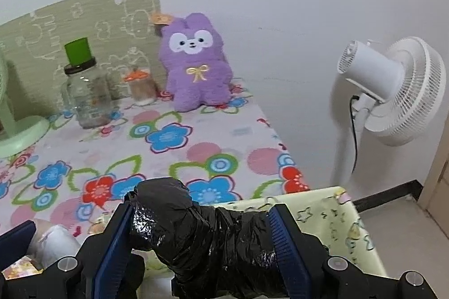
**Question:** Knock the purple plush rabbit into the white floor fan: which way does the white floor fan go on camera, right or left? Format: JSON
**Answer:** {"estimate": "right"}

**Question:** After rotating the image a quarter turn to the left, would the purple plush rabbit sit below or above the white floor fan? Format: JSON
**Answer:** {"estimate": "below"}

